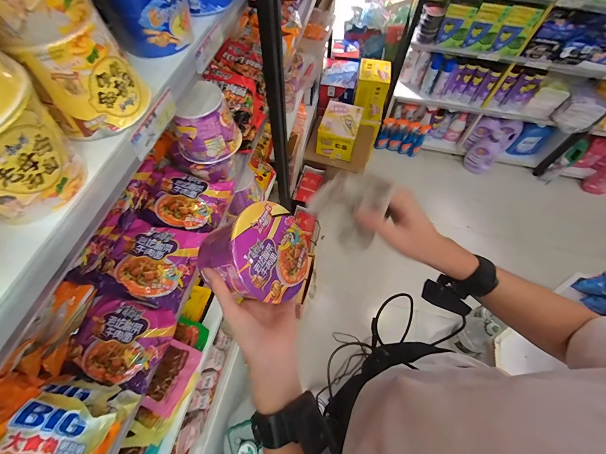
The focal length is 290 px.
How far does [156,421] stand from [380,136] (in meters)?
2.016

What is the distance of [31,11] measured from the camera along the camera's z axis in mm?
258

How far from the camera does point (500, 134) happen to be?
5.958 ft

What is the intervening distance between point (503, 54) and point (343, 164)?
93.6 centimetres

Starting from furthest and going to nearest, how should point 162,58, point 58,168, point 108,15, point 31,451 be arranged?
1. point 162,58
2. point 108,15
3. point 31,451
4. point 58,168

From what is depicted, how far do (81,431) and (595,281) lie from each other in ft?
5.081

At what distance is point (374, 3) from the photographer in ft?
6.062

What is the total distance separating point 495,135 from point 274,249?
2.008 metres

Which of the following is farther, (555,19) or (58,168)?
(555,19)

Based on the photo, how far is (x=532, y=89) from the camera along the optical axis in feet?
5.060

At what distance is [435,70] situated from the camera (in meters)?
1.658

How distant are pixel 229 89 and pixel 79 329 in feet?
1.854

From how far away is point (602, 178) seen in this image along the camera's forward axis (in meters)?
1.778

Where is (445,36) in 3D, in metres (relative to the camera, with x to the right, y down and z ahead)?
(0.724, -0.966, 1.467)

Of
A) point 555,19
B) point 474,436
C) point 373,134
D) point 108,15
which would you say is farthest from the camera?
point 373,134

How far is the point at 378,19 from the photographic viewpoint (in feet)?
6.074

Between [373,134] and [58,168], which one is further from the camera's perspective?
[373,134]

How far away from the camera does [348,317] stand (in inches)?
75.80

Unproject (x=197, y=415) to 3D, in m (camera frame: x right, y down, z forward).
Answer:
(-0.337, 0.601, 0.922)

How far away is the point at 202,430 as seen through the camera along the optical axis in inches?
36.12

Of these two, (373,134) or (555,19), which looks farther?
(373,134)

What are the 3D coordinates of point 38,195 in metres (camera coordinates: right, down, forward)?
(-0.261, -0.032, 0.285)

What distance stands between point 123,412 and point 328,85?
178.5cm
